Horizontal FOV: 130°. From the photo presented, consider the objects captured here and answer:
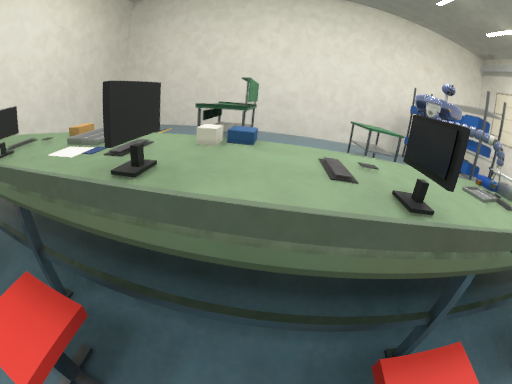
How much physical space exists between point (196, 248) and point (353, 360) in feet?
3.406

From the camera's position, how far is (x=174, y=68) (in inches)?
261.20

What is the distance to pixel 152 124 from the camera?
2.964 ft

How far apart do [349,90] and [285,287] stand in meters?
6.951

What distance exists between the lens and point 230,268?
1.493 m

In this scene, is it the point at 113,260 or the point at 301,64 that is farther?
the point at 301,64

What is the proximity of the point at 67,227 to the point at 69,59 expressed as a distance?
5867 mm

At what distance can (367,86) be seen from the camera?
6237 millimetres

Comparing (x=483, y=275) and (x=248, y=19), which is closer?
(x=483, y=275)

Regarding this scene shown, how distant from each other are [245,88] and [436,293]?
7.089 meters

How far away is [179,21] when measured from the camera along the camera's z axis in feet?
19.422

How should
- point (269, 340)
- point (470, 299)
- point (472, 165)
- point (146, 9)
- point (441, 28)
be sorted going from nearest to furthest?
point (269, 340) → point (470, 299) → point (472, 165) → point (441, 28) → point (146, 9)

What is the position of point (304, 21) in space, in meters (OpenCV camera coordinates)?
(1.535, -5.395, 5.639)

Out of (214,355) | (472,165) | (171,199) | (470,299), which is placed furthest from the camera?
(472,165)

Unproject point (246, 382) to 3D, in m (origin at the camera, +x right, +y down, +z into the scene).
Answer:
(-0.043, 0.861, 0.769)

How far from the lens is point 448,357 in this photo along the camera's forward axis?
42.8 cm

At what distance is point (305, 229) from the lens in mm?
481

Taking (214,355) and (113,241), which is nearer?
(214,355)

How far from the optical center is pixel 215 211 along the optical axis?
0.487m

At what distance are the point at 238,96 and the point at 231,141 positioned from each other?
607.1 cm

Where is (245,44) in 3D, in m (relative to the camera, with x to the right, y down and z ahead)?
(-0.334, -4.696, 6.155)

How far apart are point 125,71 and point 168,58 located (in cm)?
192.9

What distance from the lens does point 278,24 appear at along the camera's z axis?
5.777 metres
